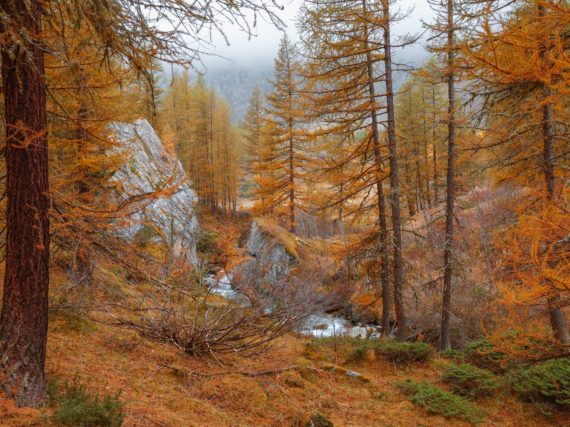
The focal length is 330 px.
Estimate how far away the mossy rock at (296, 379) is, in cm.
540.2
